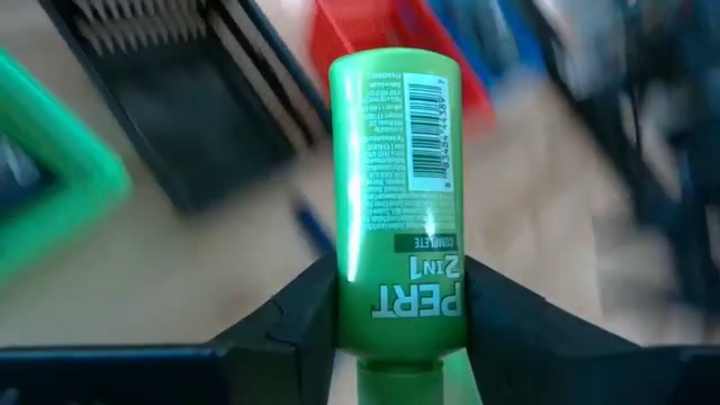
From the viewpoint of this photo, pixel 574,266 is 383 mm away.
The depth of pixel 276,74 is 287 mm.
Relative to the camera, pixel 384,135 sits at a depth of 82 mm.
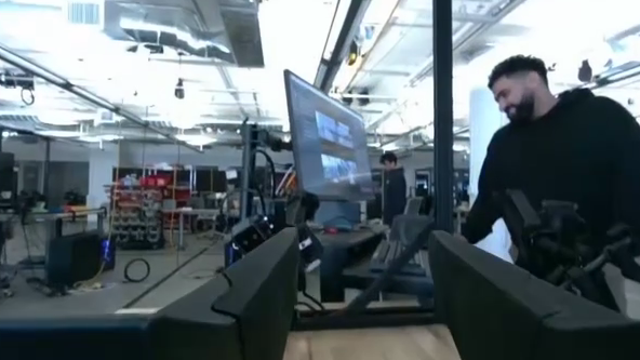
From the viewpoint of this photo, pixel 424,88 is 3873 mm away.
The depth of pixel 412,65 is 3665 mm.
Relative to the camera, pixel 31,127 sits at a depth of 4284 mm.
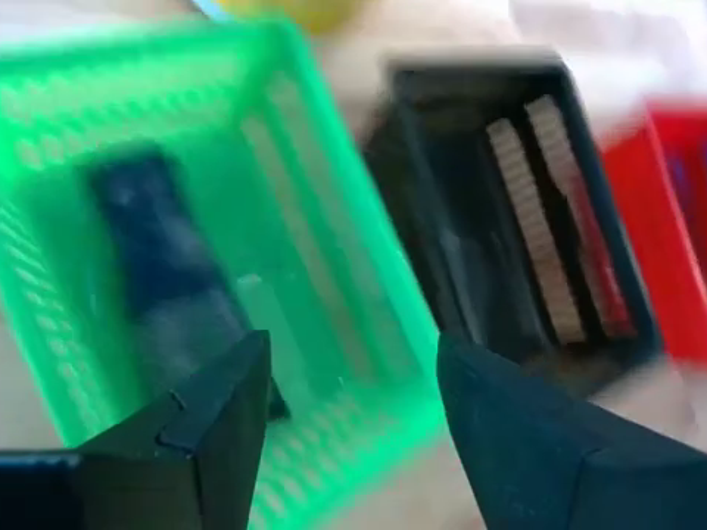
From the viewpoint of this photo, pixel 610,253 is 280 mm away.
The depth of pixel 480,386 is 87 mm.
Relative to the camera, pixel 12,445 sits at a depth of 151 mm.
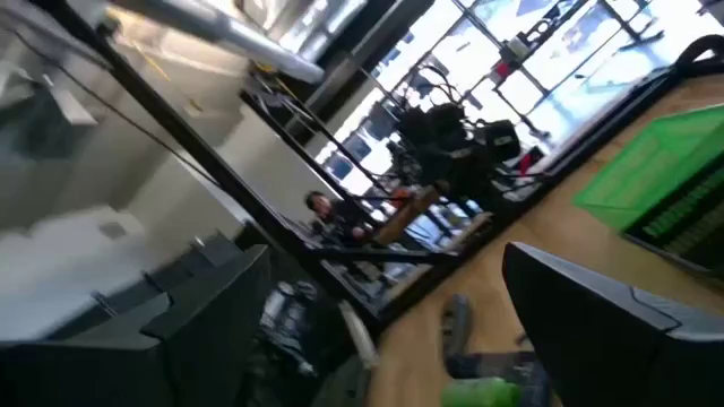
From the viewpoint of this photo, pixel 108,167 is 3216 mm away.
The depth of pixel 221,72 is 3627 mm.
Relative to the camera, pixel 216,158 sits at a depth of 784 mm.
